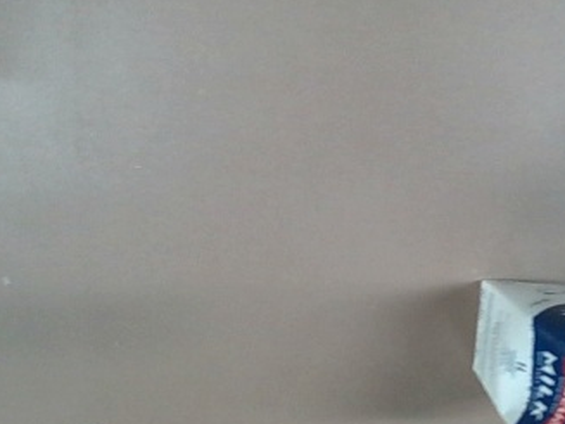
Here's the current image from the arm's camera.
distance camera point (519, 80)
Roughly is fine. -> 47 cm
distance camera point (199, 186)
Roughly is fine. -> 50 cm
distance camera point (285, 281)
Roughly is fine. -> 50 cm
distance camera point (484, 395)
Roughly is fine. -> 50 cm
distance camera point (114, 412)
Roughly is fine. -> 52 cm
